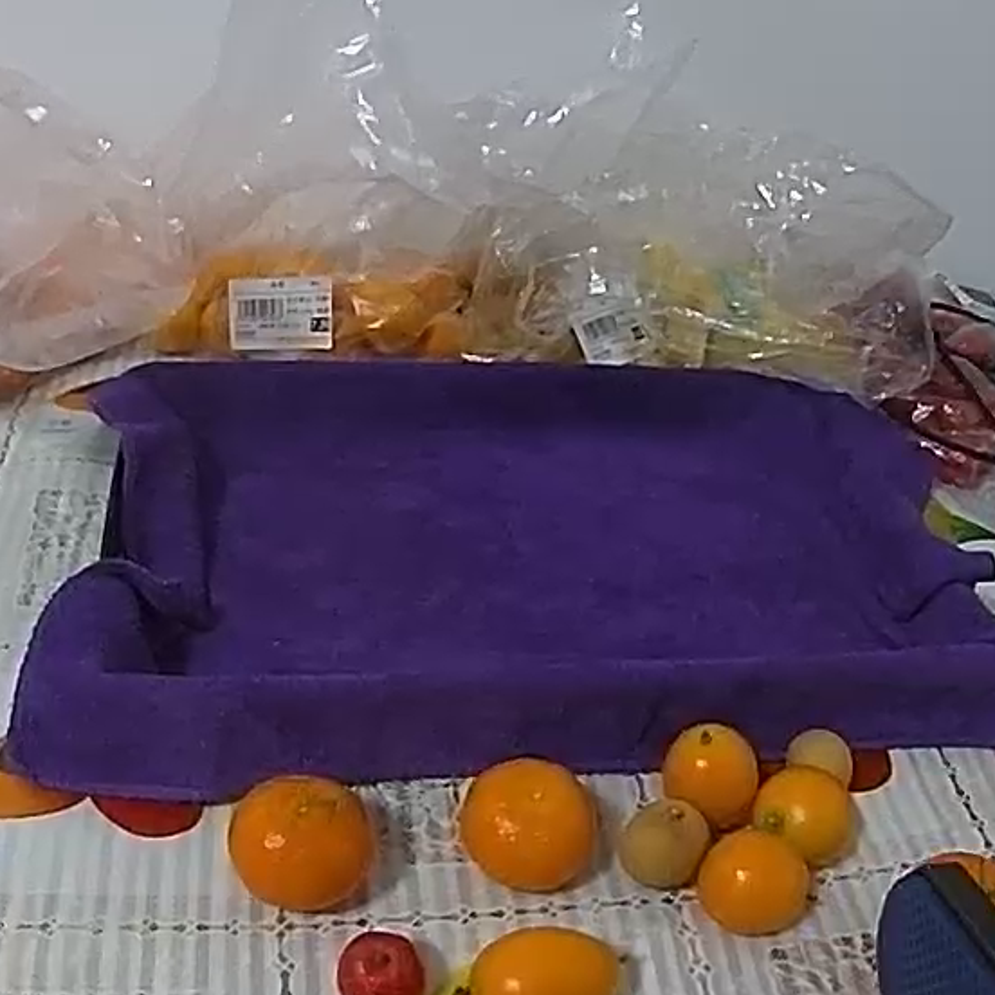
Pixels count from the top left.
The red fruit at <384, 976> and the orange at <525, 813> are 63mm apart.
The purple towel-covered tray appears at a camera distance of 436mm.
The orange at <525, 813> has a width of 41mm.
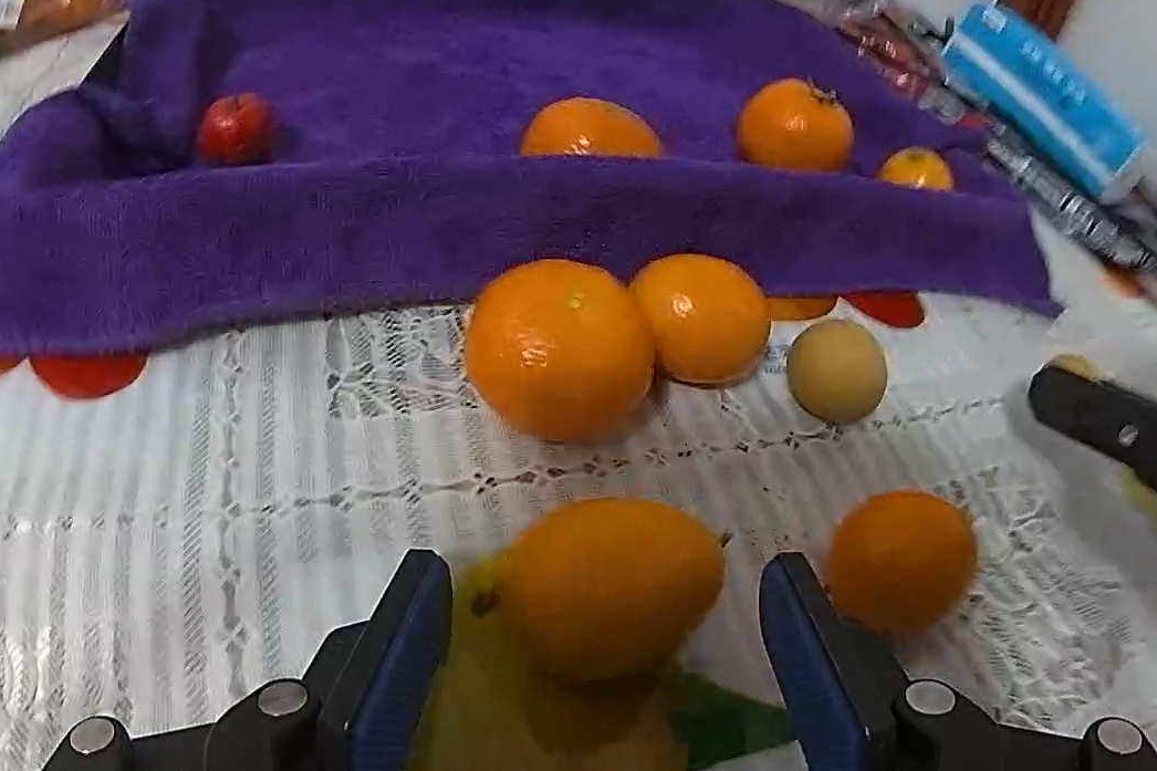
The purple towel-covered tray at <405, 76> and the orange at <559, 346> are 174mm apart.
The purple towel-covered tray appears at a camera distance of 241mm.
